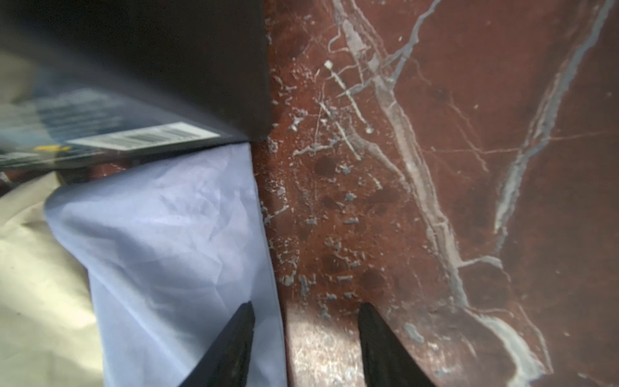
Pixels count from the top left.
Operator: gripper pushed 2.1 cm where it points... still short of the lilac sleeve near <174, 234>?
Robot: Nope.
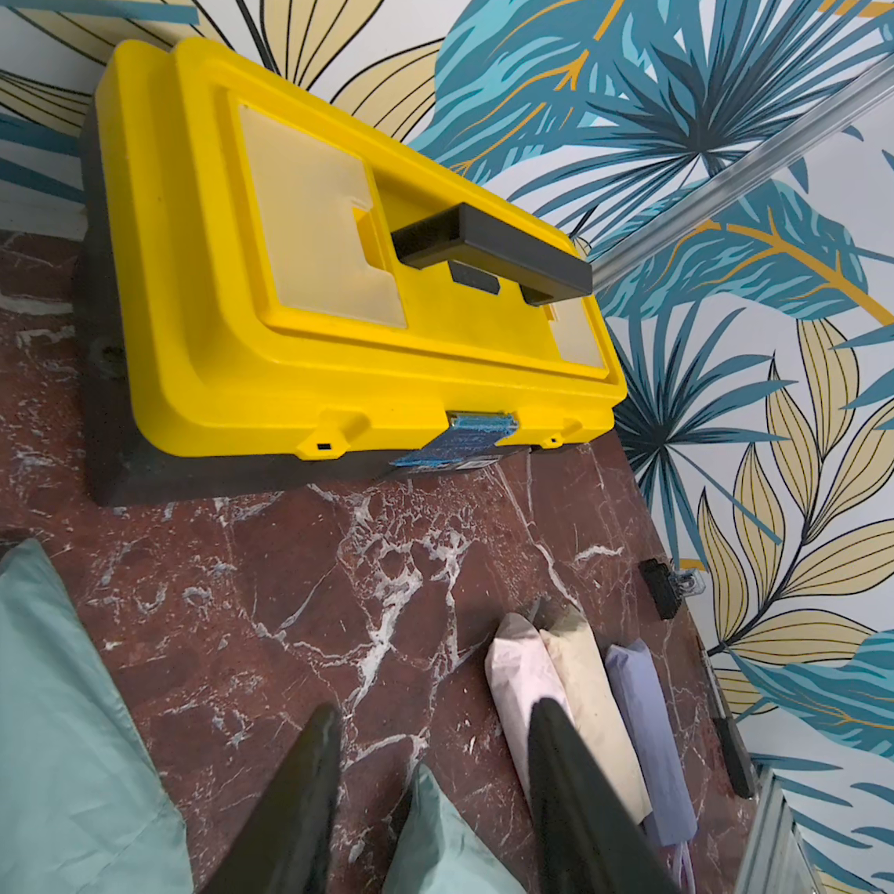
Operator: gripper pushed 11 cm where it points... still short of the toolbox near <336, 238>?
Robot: Yep.
